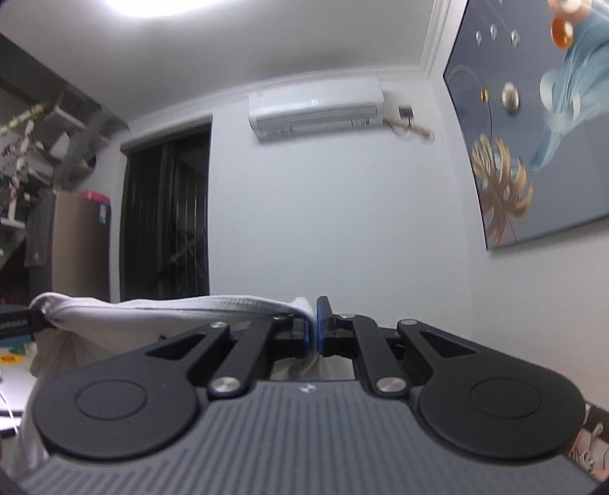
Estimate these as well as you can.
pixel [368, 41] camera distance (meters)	1.33
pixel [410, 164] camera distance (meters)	1.50
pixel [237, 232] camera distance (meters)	1.67
